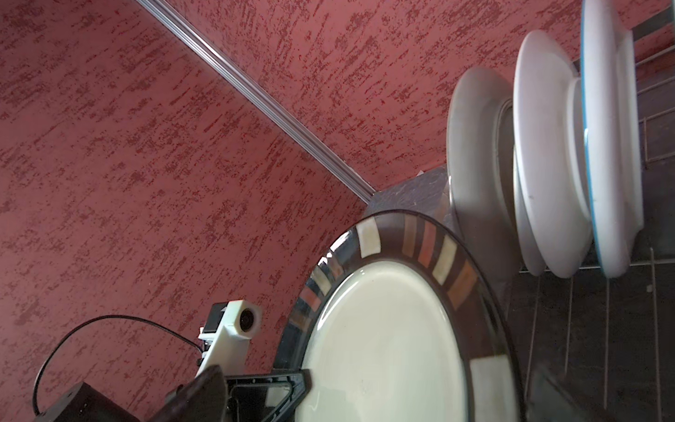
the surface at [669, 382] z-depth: 19.6 cm
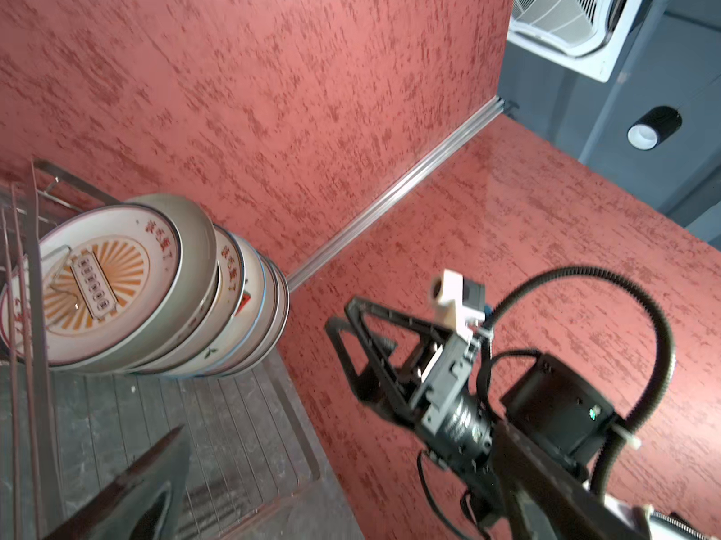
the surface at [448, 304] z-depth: 28.8 cm
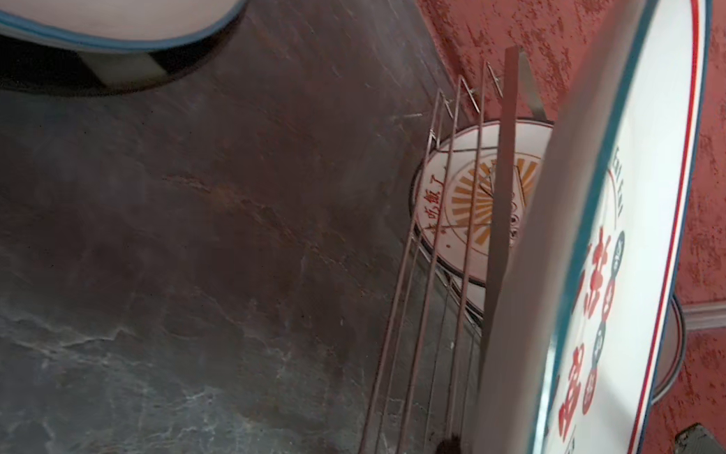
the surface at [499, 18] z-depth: 51.7 cm
